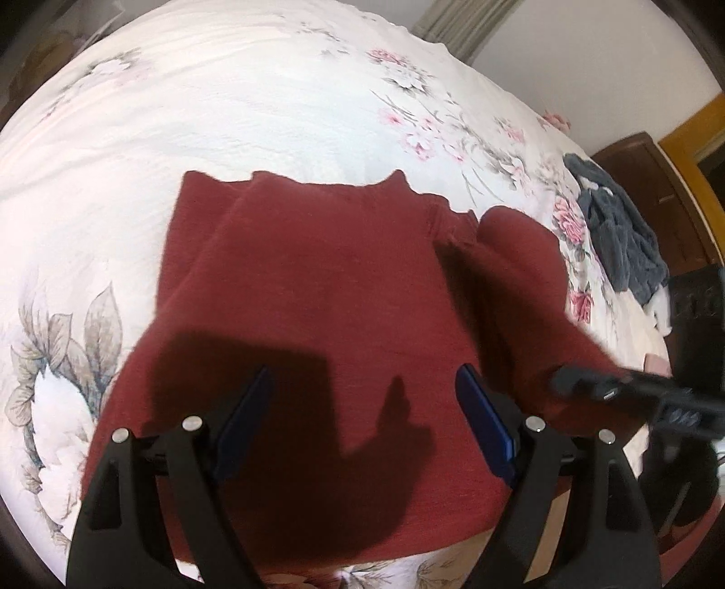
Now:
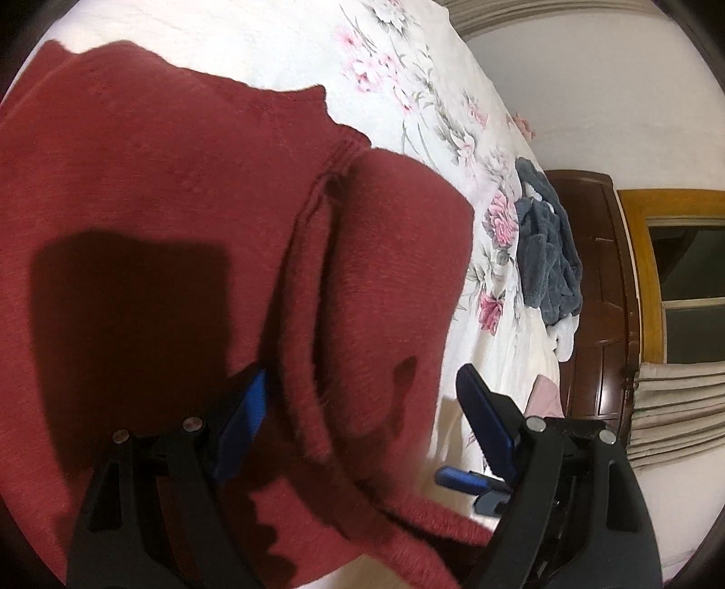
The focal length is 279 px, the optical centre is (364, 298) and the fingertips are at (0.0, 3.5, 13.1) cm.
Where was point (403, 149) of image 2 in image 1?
[471, 195]
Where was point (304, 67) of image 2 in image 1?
[377, 156]
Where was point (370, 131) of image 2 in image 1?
[443, 191]
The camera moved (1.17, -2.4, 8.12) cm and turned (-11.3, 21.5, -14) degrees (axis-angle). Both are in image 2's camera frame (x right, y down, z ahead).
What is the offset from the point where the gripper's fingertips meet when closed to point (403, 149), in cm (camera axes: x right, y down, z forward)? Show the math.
Same point in image 1: (471, 195)
Lens distortion: too large to triangulate
Estimated depth ≈ 28.9 cm
Right of the camera ≈ 4.6 cm
Down from the camera ≈ -17.3 cm
From the fingertips = (right, down, depth) − fingertips = (4.6, -17.3, 28.9) − (0.0, 3.5, 13.1) = (4.6, -20.8, 15.8) cm
Would the fingertips close on that exact spot? no
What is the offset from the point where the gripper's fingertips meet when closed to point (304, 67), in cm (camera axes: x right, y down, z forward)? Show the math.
Same point in image 1: (377, 156)
Lens distortion: too large to triangulate
Estimated depth ≈ 18.3 cm
Right of the camera ≈ -5.4 cm
Down from the camera ≈ -20.8 cm
From the fingertips = (right, down, depth) − fingertips = (-5.4, -20.8, 18.3) − (0.0, 3.5, 13.1) = (-5.4, -24.3, 5.2) cm
Would the fingertips close on that exact spot? no
